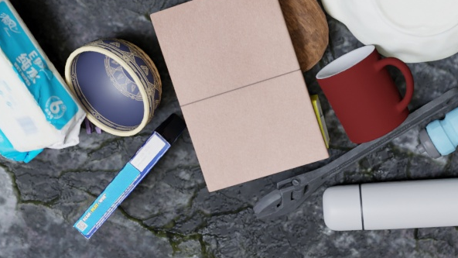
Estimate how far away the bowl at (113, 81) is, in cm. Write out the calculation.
Edge pixels: (65, 80), (161, 80)
Real size ≈ 10.7 cm
Size in the image = 161 - 65 = 96 px
Focal length ≈ 710 px
Depth = focal length * real size / size in the image = 710 * 10.7 / 96 = 79.1 cm
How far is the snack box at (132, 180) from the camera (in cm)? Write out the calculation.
Edge pixels: (180, 117), (81, 234)
Real size ≈ 17.5 cm
Size in the image = sqrt((180 - 81)^2 + (234 - 117)^2) = 153 px
Depth = focal length * real size / size in the image = 710 * 17.5 / 153 = 81.2 cm
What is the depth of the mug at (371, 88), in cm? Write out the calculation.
Edge pixels: (349, 52), (393, 130)
Real size ≈ 9.7 cm
Size in the image = sqrt((393 - 349)^2 + (130 - 52)^2) = 90 px
Depth = focal length * real size / size in the image = 710 * 9.7 / 90 = 76.5 cm
